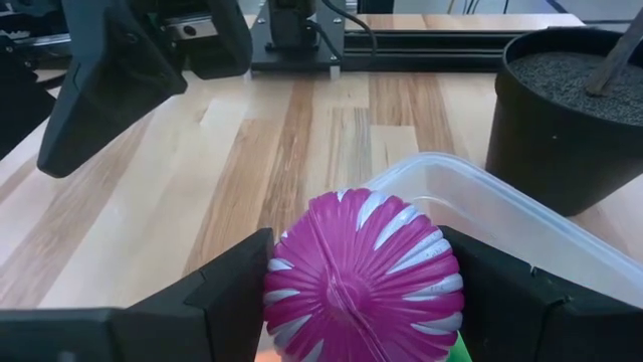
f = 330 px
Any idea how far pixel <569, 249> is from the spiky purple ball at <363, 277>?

11.7 cm

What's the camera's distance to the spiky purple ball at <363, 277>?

7.6 cm

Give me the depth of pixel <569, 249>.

14.0 cm

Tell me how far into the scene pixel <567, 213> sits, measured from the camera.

24.0 cm

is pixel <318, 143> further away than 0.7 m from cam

no

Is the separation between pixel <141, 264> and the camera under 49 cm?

yes

